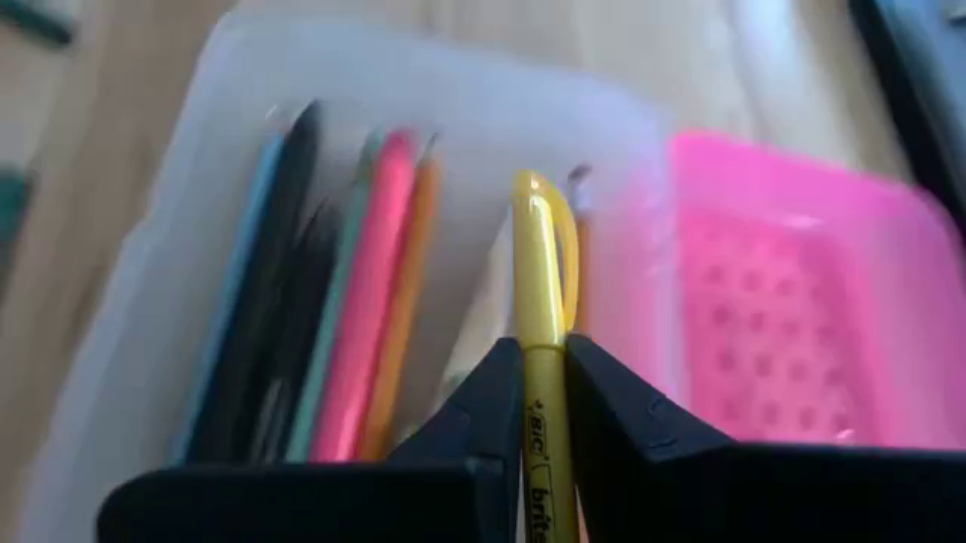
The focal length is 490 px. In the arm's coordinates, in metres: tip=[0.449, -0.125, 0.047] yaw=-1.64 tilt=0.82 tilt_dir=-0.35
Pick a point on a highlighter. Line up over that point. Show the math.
Highlighter: at (544, 347)
Spot straight below the gripper: (484, 392)
Offset right in the image ≈ -0.003 m
Offset up in the image ≈ -0.001 m
Image right, in the arm's axes = (cos(yaw), sin(yaw)) = (cos(-1.64), sin(-1.64)) = (-0.069, -0.998)
Image up, in the arm's axes = (-sin(yaw), cos(yaw)) = (0.998, -0.069)
Move = offset right × image right + offset up × image up = -0.003 × (-0.069, -0.998) + (-0.001) × (0.998, -0.069) = (-0.001, 0.003) m
New position = tip + move = (0.449, -0.125) + (-0.001, 0.003) = (0.448, -0.122) m
Length of the move = √((-0.001)² + 0.003²) = 0.003 m
Lined up to begin with (within 0.02 m)? 0.003 < 0.02, so yes
